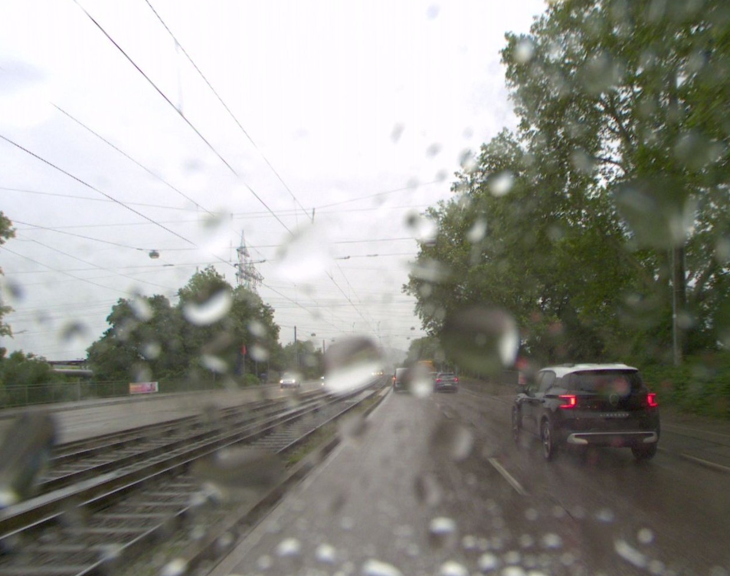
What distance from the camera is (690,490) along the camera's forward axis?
7183 millimetres

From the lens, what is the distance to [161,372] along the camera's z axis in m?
62.5

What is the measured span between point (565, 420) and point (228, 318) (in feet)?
218

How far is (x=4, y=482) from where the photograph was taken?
993 cm

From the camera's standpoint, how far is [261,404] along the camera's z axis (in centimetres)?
3044

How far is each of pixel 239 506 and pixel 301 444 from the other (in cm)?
665

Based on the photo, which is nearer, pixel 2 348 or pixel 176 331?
pixel 2 348

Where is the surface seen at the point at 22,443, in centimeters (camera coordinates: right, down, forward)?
(-899, 409, 1535)

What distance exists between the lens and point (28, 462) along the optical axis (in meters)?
11.9

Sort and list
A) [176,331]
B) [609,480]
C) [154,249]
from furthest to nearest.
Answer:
[176,331], [154,249], [609,480]

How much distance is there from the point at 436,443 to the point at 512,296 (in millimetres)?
48931

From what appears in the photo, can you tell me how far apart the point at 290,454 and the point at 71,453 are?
18.1 ft

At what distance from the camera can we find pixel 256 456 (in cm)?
1204

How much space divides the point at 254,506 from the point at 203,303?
64.9 m

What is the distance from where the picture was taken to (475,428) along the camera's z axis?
46.4 ft

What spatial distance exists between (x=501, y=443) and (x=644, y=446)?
3572 millimetres

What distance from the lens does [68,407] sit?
30924mm

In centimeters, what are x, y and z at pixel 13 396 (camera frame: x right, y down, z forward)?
(-2199, 691, 3709)

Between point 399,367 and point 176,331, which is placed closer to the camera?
point 399,367

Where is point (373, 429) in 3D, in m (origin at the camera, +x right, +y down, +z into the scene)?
(0.25, 3.63, 14.50)

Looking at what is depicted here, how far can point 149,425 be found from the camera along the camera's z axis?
59.9 ft

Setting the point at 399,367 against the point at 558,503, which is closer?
the point at 558,503

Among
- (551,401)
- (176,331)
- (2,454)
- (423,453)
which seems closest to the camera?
(551,401)
